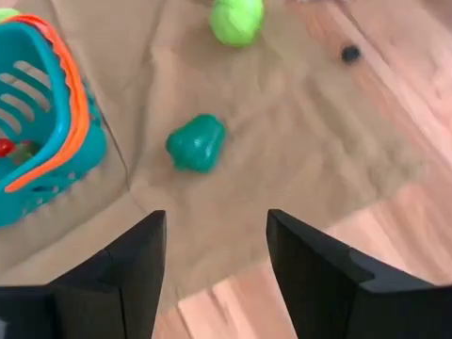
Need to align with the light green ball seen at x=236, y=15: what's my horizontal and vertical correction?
The lateral and vertical move bringing the gripper in line with the light green ball seen at x=236, y=15 is 31 millimeters to the right and 89 millimeters up.

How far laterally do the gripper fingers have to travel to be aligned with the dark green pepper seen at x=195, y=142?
To line the gripper up with the dark green pepper seen at x=195, y=142, it needs to move 6 millimeters to the left.

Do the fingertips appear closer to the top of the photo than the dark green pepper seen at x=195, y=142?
No.

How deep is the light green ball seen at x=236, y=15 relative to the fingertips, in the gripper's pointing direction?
Along where the gripper points, the separation between its tips and the light green ball seen at x=236, y=15 is 205 millimeters.

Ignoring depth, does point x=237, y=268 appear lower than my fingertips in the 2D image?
Yes.

